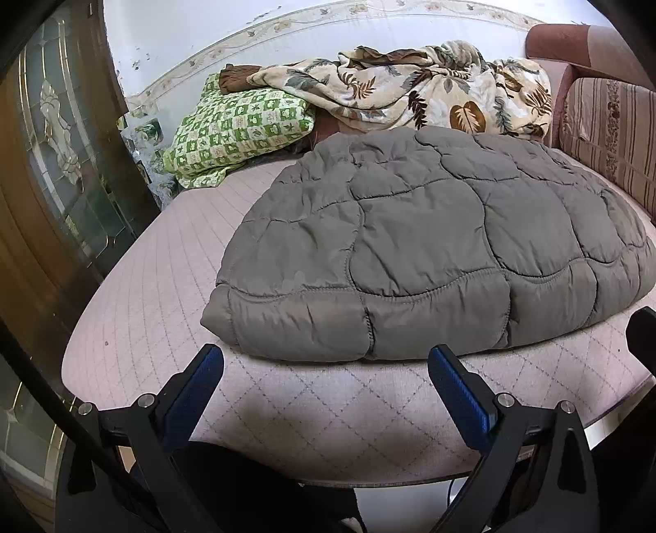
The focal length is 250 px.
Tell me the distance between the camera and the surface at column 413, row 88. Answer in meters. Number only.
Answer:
0.55
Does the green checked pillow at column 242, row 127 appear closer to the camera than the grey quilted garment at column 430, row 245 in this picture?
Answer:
No
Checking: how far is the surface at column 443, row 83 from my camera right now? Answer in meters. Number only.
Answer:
0.53
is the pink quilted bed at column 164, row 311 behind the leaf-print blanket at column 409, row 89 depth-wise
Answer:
No
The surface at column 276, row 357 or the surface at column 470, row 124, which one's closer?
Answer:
surface at column 276, row 357
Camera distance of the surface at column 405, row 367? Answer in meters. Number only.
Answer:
0.19
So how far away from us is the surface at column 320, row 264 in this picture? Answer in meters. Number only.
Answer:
0.18
